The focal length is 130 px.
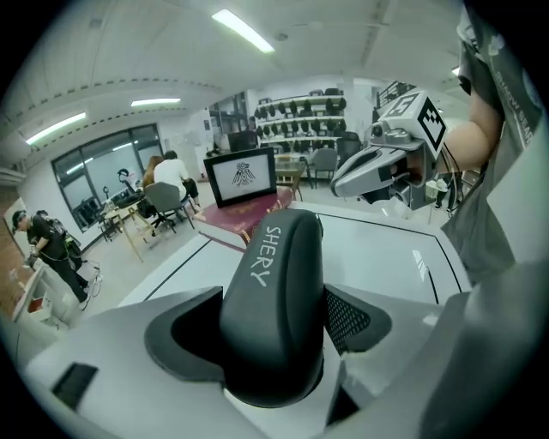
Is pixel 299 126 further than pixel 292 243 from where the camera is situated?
Yes

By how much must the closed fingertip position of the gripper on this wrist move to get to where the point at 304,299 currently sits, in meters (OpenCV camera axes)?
(0.015, 0.006, -0.023)

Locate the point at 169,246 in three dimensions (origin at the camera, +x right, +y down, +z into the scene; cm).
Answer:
(-142.7, 35.7, 148.6)

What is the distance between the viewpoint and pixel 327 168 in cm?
218.0

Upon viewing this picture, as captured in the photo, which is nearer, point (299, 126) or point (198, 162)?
point (299, 126)

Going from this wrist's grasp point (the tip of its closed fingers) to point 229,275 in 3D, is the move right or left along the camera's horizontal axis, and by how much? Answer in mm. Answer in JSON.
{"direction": "left", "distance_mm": 79}

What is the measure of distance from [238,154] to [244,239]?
18.1 centimetres

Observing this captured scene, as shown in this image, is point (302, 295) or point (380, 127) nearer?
point (302, 295)

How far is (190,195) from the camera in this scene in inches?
72.82

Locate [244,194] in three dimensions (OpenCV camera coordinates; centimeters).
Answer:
(-7.1, -6.4, 30.6)

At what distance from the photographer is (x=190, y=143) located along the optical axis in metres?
3.78

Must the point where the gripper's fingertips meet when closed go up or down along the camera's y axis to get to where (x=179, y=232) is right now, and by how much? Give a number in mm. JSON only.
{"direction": "down", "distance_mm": 134}

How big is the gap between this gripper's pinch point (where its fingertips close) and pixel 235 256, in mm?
141

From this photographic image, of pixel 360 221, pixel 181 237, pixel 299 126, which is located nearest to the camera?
pixel 360 221

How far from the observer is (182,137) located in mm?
3484

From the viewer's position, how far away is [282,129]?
8.147 feet

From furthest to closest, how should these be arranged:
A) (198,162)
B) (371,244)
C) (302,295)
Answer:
1. (198,162)
2. (371,244)
3. (302,295)

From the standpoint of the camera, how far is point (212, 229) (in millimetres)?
245

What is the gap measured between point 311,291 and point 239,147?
274.0cm

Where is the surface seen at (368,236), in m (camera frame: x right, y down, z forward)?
(0.198, 0.033, 0.233)

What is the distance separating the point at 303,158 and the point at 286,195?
2.73m

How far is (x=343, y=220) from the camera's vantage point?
0.934 feet

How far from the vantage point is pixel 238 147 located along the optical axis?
229.2cm

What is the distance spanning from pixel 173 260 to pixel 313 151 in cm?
292.6

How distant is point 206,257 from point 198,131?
569.5 cm

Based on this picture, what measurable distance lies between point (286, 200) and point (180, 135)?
5322mm

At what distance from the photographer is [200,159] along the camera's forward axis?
13.957 feet
